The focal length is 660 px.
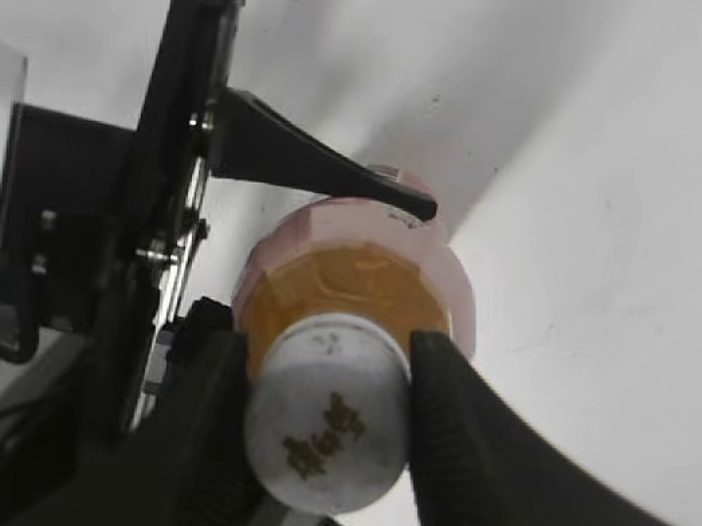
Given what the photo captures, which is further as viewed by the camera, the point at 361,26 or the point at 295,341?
the point at 361,26

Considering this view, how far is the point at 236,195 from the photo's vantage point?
1.060 ft

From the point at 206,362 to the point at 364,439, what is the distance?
28mm

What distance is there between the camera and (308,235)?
15.0 centimetres

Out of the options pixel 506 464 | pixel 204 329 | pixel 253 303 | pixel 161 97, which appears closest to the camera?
pixel 506 464

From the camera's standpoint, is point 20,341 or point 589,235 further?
point 589,235

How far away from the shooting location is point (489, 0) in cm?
29.9

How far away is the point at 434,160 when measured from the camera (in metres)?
0.316

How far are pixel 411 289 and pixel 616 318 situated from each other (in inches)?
8.35

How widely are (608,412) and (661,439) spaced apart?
2.7 centimetres

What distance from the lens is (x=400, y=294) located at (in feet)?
0.462

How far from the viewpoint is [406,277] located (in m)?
0.143

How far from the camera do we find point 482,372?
33.4 cm

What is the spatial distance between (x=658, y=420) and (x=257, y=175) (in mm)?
247

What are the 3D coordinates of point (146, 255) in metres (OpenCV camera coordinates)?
(-0.052, -0.002, 0.169)

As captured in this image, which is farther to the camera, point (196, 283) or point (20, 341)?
point (196, 283)

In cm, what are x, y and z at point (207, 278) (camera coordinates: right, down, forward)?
(-7.4, 0.8, 33.7)

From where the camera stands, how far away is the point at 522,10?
29.8cm

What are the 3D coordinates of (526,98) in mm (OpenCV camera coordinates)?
(81, -76, 305)

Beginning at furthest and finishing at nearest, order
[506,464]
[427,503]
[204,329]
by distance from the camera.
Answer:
[204,329], [427,503], [506,464]

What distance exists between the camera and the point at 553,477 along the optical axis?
7.6 centimetres

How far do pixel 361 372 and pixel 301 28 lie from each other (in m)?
0.243

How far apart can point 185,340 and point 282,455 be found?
10.2 centimetres
